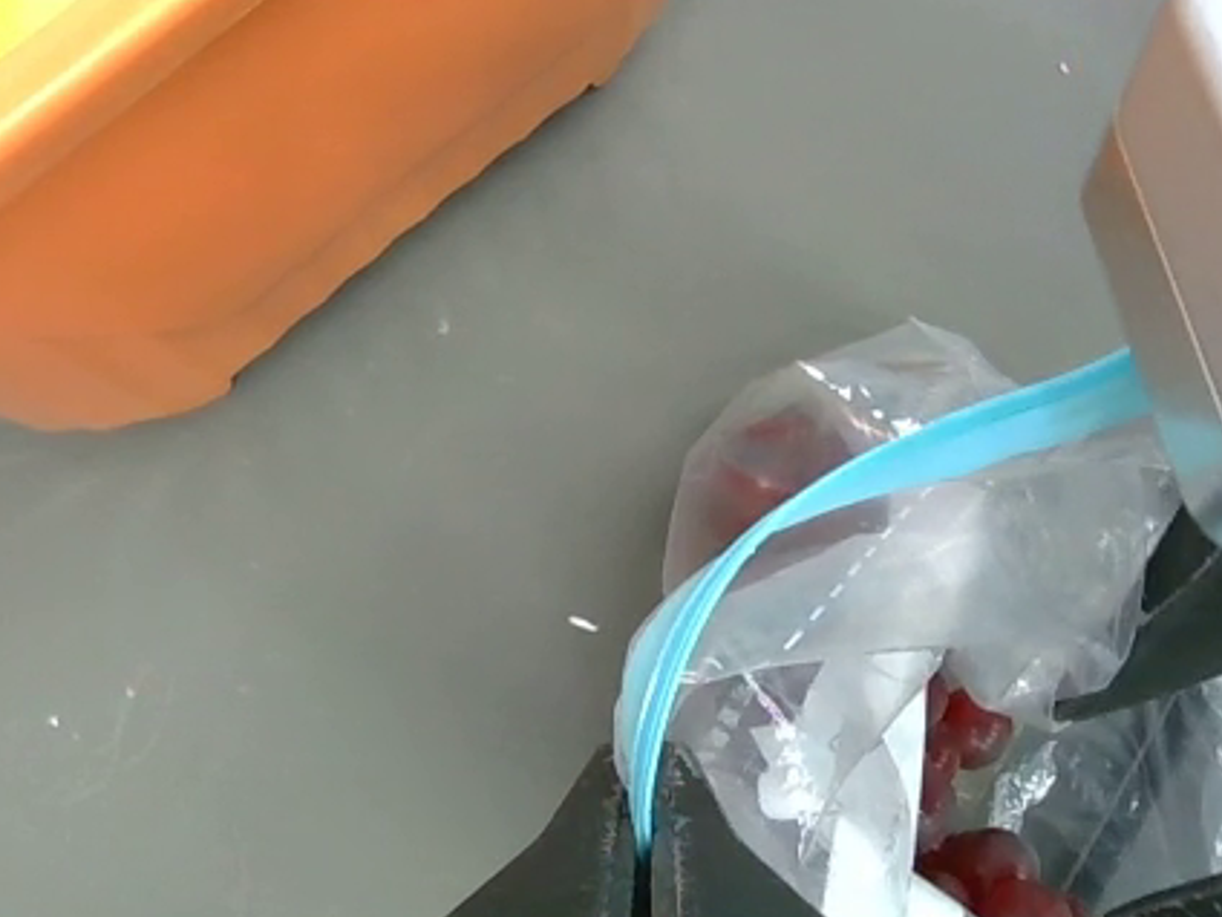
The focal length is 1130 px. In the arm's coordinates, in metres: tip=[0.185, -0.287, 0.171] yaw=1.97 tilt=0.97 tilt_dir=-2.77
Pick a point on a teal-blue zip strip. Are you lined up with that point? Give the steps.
Teal-blue zip strip: at (1099, 396)
Spot straight below the gripper: (628, 758)
Offset right in the picture ≈ 0.051 m
Offset up in the picture ≈ 0.043 m
Picture right, in the arm's axes = (cos(yaw), sin(yaw)) = (cos(1.97), sin(1.97)) = (-0.389, 0.921)
Picture up, in the arm's axes = (-sin(yaw), cos(yaw)) = (-0.921, -0.389)
Move = offset right × picture right + offset up × picture up = 0.051 × (-0.389, 0.921) + 0.043 × (-0.921, -0.389) = (-0.059, 0.030) m
Goal = tip + move = (0.185, -0.287) + (-0.059, 0.030) = (0.126, -0.257) m
Length of the move = √((-0.059)² + 0.030²) = 0.066 m
Lined up (within 0.02 m)? 0.066 ≥ 0.02, so no
